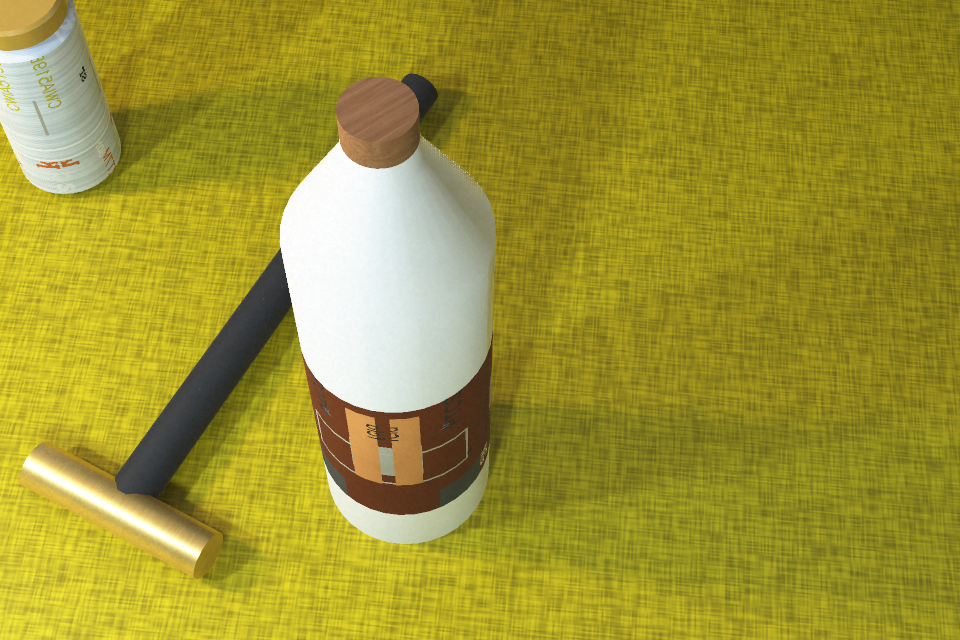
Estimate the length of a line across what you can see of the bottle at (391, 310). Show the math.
Physical size ≈ 8.3 cm
Endpoints: (293, 310), (492, 310)
Size in the image = 492 − 293 = 199 px
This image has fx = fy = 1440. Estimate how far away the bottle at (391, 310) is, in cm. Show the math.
Depth = focal length × physical size ÷ size in the image = 1440 × 8.3 ÷ 199 = 60.1 cm
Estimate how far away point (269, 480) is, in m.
0.785
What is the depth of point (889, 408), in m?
0.810
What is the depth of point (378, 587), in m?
0.755
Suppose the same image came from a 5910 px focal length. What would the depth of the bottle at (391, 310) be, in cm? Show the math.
Depth = focal length × physical size ÷ size in the image = 5910 × 8.3 ÷ 199 = 246.5 cm
